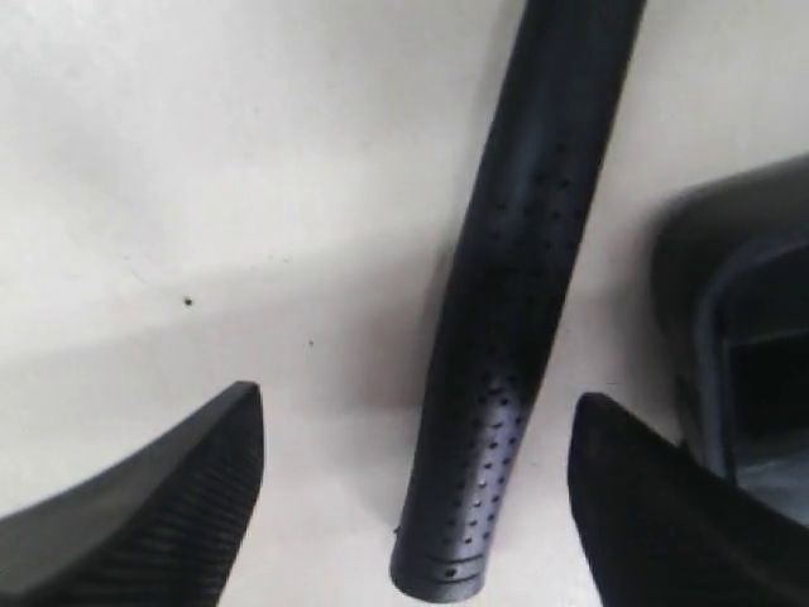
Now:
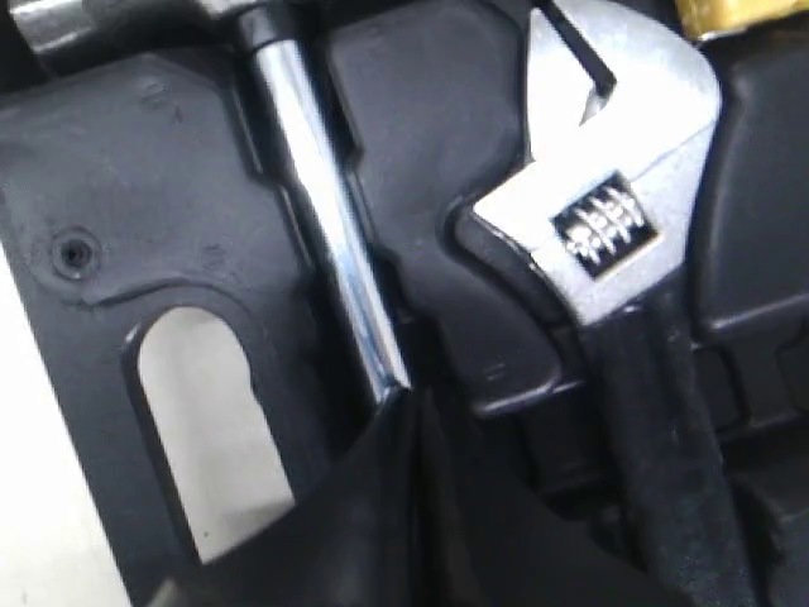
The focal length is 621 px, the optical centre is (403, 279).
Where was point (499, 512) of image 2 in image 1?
on the gripper
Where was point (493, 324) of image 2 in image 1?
out of view
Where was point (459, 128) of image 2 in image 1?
out of view
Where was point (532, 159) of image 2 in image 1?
out of view
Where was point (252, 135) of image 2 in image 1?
out of view
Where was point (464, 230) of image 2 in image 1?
out of view
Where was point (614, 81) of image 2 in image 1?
out of view
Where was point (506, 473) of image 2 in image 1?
on the gripper
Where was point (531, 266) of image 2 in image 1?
out of view
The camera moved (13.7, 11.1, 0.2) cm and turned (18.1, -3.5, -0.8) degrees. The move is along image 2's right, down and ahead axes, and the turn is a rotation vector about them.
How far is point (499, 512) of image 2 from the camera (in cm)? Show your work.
In image 1: it moves with the camera, so can't triangulate
Depth: about 7.4 cm
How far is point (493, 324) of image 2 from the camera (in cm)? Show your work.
In image 1: out of view, so can't triangulate
Depth: about 11.0 cm
